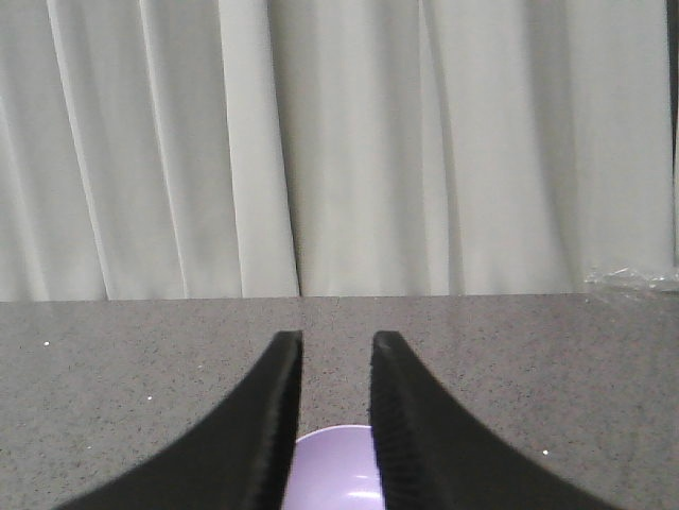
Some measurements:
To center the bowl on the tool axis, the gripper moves one millimetre left and two hundred sixty-one millimetres down.
